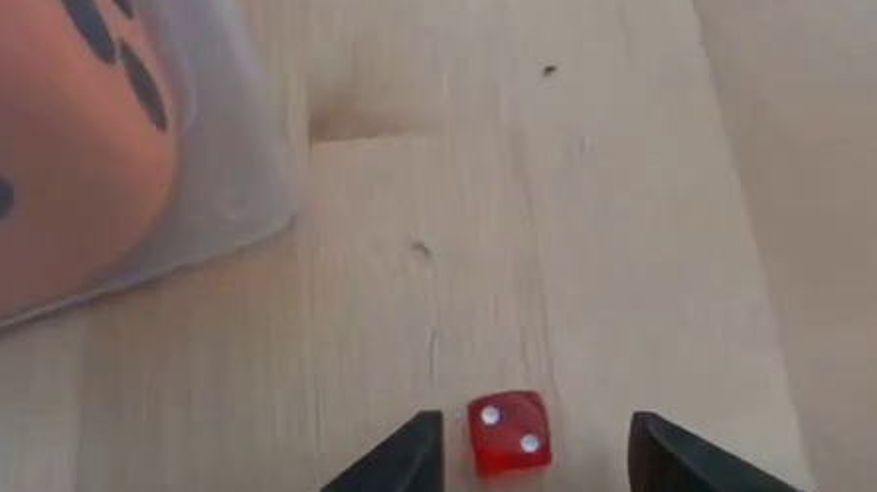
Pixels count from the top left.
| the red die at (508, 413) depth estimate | 12 centimetres |
